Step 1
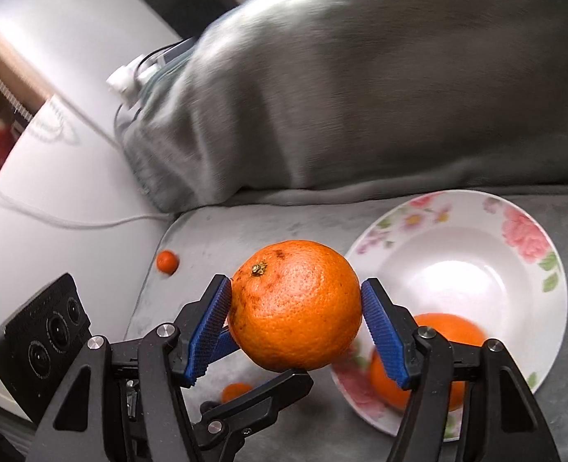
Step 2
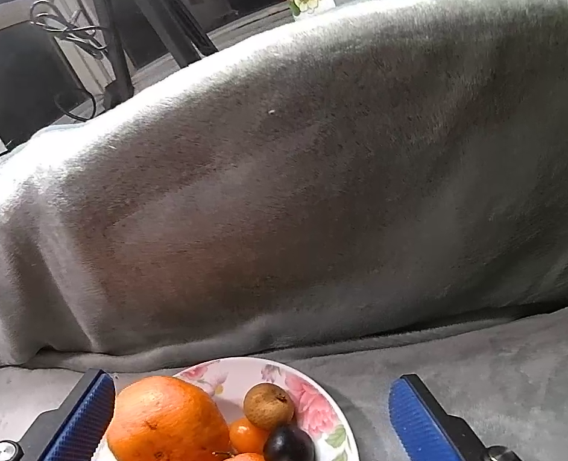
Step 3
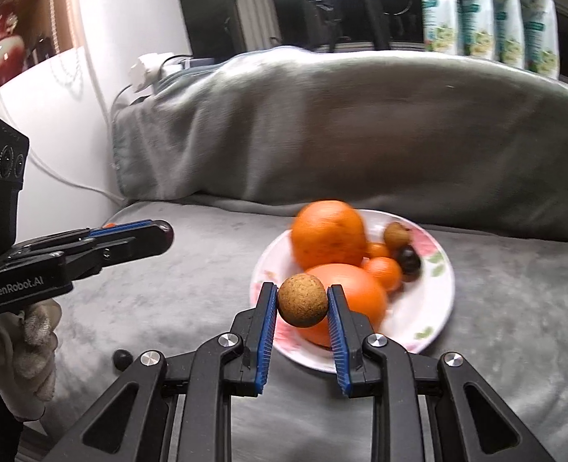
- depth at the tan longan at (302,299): 11 centimeters.
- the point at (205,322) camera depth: 24 centimeters.
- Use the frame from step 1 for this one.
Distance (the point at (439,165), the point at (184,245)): 40 centimeters.
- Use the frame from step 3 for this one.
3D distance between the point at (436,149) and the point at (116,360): 39 centimeters.
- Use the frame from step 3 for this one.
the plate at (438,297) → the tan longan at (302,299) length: 14 centimeters.
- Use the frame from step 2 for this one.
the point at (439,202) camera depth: 17 centimeters.
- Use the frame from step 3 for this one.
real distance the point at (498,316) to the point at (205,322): 29 centimeters.
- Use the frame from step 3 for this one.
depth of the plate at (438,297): 18 centimeters.
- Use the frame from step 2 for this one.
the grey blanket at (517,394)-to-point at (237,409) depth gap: 5 centimeters.
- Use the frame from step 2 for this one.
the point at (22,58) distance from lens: 70 centimeters.
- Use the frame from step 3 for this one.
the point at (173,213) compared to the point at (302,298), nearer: The point at (302,298).
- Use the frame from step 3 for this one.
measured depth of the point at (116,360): 19 centimeters.
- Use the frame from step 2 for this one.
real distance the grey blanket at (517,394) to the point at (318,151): 17 centimeters.
